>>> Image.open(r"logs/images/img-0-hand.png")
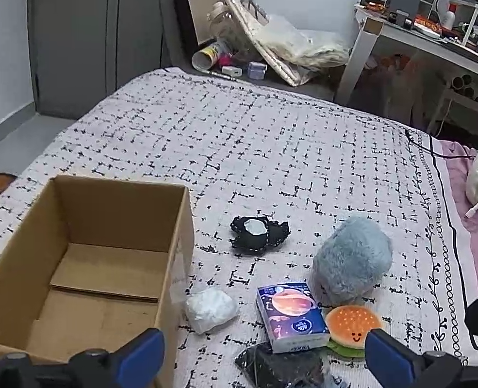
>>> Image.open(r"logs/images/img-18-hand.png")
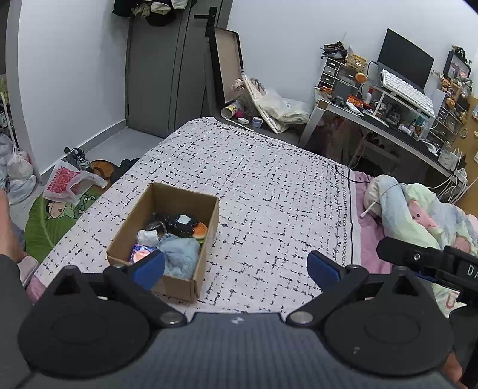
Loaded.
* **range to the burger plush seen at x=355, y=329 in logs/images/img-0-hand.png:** 29 cm
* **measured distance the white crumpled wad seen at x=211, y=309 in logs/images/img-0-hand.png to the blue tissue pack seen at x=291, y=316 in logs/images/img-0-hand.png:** 7 cm
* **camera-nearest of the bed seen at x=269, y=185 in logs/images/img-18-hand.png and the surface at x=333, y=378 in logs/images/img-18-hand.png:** the surface at x=333, y=378 in logs/images/img-18-hand.png
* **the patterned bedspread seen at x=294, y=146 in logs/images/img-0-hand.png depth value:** 60 cm
